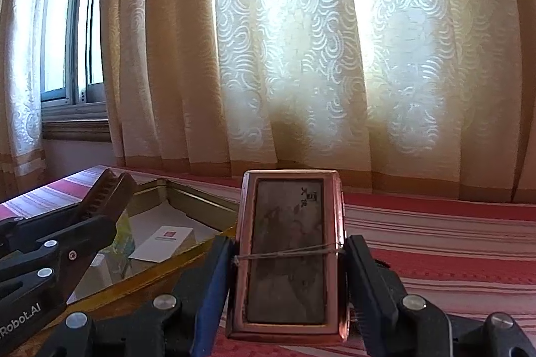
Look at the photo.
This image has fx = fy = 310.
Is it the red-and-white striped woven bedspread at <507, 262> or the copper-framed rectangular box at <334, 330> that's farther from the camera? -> The red-and-white striped woven bedspread is deeper.
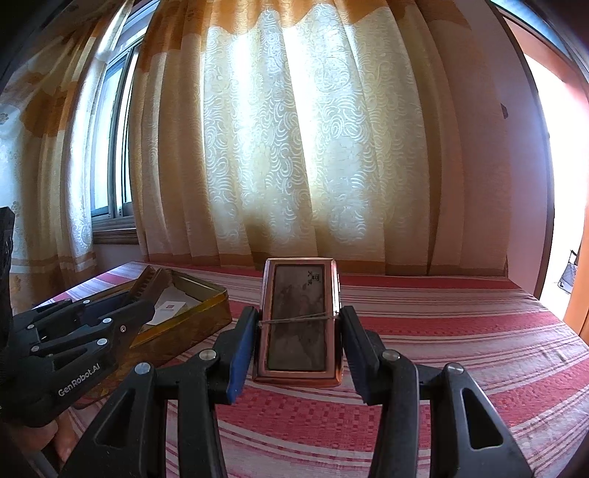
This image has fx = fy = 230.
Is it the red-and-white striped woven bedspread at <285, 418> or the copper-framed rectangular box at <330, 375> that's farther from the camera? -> The red-and-white striped woven bedspread is deeper.
